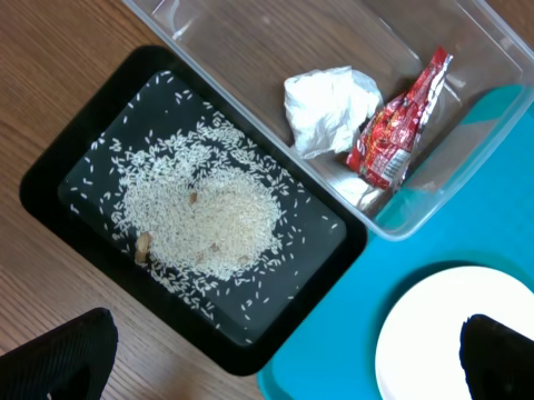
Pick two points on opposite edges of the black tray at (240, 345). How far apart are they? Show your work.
True span ≈ 27.6 cm
Edge pixels: (79, 114), (308, 311)
Apparent span = √((308 − 79)² + (311 − 114)²) = 302 px
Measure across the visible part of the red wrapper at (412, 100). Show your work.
True span ≈ 13.5 cm
Edge pixels: (368, 181), (442, 48)
Apparent span = √((442 − 368)² + (181 − 48)²) = 152 px
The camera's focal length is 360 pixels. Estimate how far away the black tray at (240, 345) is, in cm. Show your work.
Distance from the camera = focal length × true span / apparent span = 360 × 27.6 / 302 = 32.9 cm
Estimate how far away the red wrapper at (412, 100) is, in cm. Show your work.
Distance from the camera = focal length × true span / apparent span = 360 × 13.5 / 152 = 32.0 cm
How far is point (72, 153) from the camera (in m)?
0.334
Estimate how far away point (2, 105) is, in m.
0.343
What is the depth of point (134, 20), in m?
0.349
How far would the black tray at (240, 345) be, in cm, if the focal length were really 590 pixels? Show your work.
Distance from the camera = focal length × true span / apparent span = 590 × 27.6 / 302 = 53.9 cm
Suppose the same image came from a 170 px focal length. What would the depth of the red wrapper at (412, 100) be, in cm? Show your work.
Distance from the camera = focal length × true span / apparent span = 170 × 13.5 / 152 = 15.1 cm
